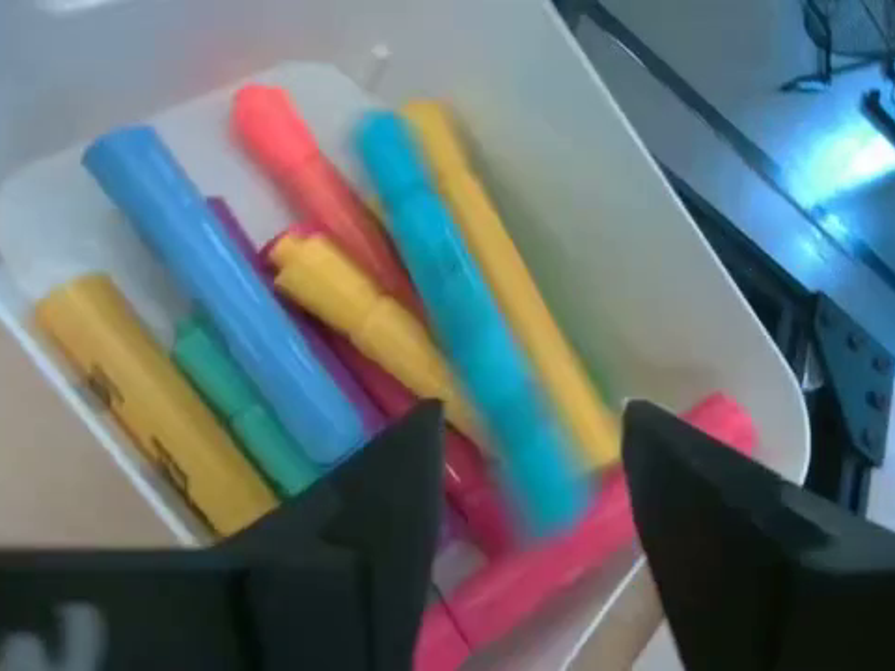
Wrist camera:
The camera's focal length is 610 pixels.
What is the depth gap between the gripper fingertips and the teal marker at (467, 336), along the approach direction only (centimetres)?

5.2 cm

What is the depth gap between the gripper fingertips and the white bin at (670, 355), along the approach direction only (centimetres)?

7.3 cm

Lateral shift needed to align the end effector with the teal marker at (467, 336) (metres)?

Left 0.015 m

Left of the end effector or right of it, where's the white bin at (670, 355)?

Right

